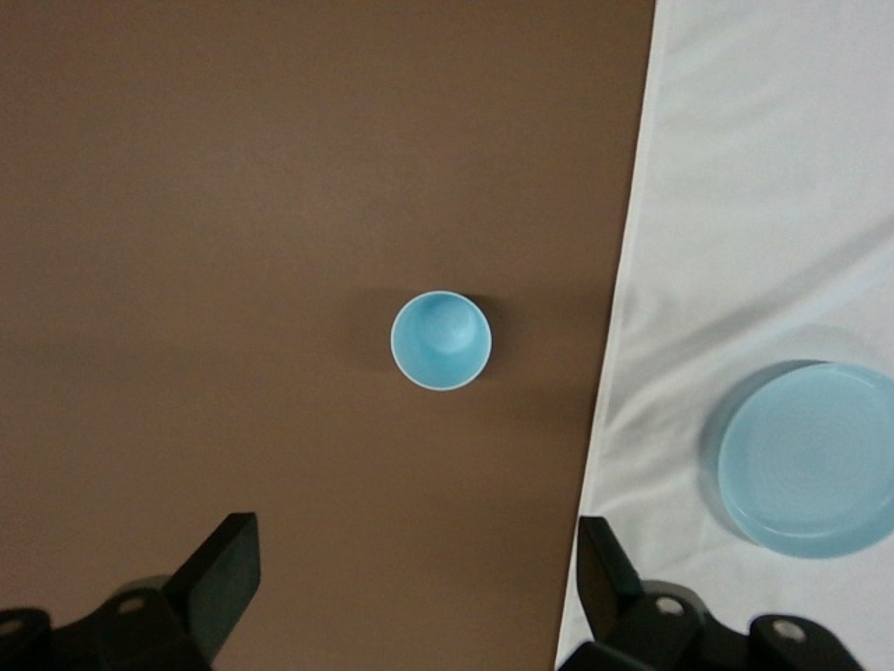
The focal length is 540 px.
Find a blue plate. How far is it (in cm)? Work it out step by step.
Position in the image: (809, 456)
Edge pixels: (801, 364), (801, 557)
Size in the image = 557 − 364 = 193 px
Real size ≈ 18.6 cm
Depth = focal length × real size ÷ size in the image = 540 × 18.6 ÷ 193 = 52.0 cm
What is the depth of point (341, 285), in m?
0.496
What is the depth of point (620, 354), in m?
0.492
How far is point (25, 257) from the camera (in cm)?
50.6
